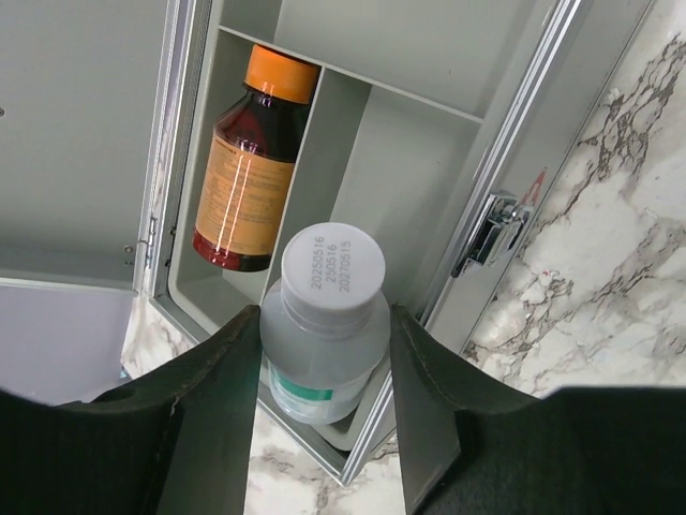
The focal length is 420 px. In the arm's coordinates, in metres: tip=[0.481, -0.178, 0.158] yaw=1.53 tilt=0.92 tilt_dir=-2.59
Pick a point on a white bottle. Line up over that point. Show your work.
White bottle: at (325, 319)
Going straight down, the gripper lands at: (327, 316)
Offset right in the image ≈ 0.021 m
Offset up in the image ≈ 0.009 m
Image right, in the arm's axes = (cos(yaw), sin(yaw)) = (cos(1.53), sin(1.53)) = (0.041, 0.999)
Image up, in the arm's axes = (-sin(yaw), cos(yaw)) = (-0.999, 0.041)
Move = offset right × image right + offset up × image up = 0.021 × (0.041, 0.999) + 0.009 × (-0.999, 0.041) = (-0.008, 0.021) m
Goal = tip + move = (0.481, -0.178) + (-0.008, 0.021) = (0.473, -0.157) m
Distance to move = √((-0.008)² + 0.021²) = 0.022 m
Lined up before the move (within 0.02 m)? 0.022 ≥ 0.02, so no
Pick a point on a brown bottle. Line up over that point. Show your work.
Brown bottle: at (258, 134)
Going straight down, the gripper lands at: (327, 316)
Offset right in the image ≈ -0.047 m
Offset up in the image ≈ 0.068 m
Image right, in the arm's axes = (cos(yaw), sin(yaw)) = (cos(1.53), sin(1.53)) = (0.041, 0.999)
Image up, in the arm's axes = (-sin(yaw), cos(yaw)) = (-0.999, 0.041)
Move = offset right × image right + offset up × image up = -0.047 × (0.041, 0.999) + 0.068 × (-0.999, 0.041) = (-0.070, -0.044) m
Goal = tip + move = (0.481, -0.178) + (-0.070, -0.044) = (0.411, -0.222) m
Distance to move = √((-0.070)² + (-0.044)²) = 0.083 m
Lined up before the move (within 0.02 m)? 0.083 ≥ 0.02, so no
